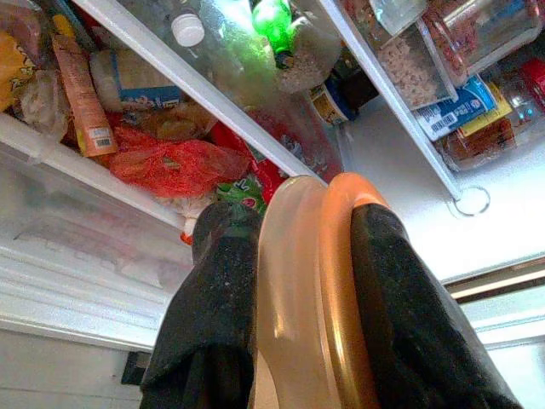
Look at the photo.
Judging from the image, how far is pixel (84, 230) from the orange container at (310, 298)? In inches, please. Number only. 25.0
Does the orange container at (310, 298) or pixel (84, 230) sit farther from the camera? pixel (84, 230)
Work out how far pixel (349, 75) is from the camera's viewpoint. In inches, please. Number only. 26.2
Looking at this photo, what's the depth of pixel (61, 60)? In inches, please. Number only. 15.9
delta depth pixel (496, 217) vs pixel (193, 283)? In inches, please. Number only. 15.5
Could you work out the distance between pixel (193, 283) and pixel (349, 75)? In inches, please. Number only. 26.4
Identify whichever of pixel (476, 221) and pixel (362, 30) lies farther from the camera. pixel (476, 221)
If you measured straight from pixel (496, 217) to pixel (61, 60) with a ruler, what would you get? In inches, please. Number only. 22.6
